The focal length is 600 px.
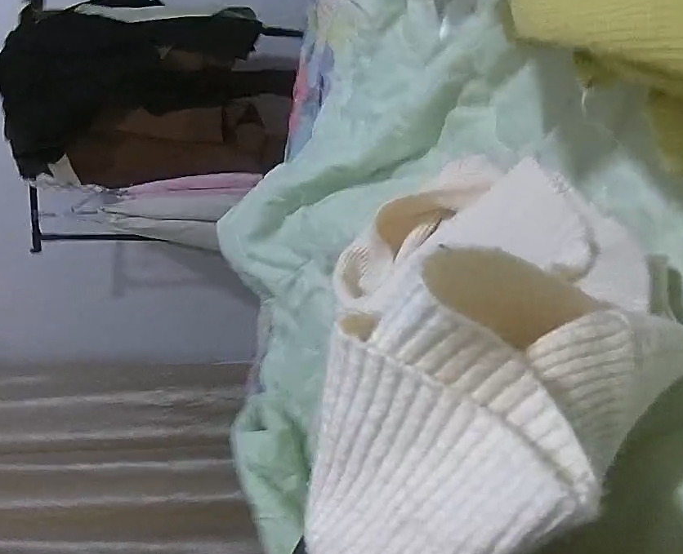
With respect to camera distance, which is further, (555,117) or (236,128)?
(236,128)

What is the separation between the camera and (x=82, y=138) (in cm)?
126.1

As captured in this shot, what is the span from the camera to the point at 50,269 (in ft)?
5.763

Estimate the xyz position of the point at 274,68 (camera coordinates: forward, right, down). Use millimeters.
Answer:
(1251, -144, -451)

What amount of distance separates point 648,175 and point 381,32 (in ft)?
1.188

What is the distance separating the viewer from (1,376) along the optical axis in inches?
73.24

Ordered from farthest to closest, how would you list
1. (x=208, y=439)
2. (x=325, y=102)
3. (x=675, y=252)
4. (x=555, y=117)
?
(x=208, y=439) > (x=325, y=102) > (x=555, y=117) > (x=675, y=252)

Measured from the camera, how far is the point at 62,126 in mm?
1203

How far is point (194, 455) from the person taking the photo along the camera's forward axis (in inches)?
69.03

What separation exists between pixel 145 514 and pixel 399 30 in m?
1.464

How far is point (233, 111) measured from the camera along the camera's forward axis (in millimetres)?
1282

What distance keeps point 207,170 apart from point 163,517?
929mm

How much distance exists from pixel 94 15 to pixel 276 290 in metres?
0.863

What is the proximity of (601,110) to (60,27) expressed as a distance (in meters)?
1.197

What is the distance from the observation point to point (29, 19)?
3.639ft

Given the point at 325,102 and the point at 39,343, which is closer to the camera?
the point at 325,102

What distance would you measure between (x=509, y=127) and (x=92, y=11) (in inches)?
43.65

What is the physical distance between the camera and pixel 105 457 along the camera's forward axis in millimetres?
1683

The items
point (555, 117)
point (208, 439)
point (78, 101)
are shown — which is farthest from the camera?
point (208, 439)

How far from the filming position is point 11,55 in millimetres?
1117

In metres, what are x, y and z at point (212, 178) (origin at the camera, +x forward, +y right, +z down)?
(1.352, -0.287, -0.229)

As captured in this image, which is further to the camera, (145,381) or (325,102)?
(145,381)

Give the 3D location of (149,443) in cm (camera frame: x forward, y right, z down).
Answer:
(175.6, -59.3, 48.8)
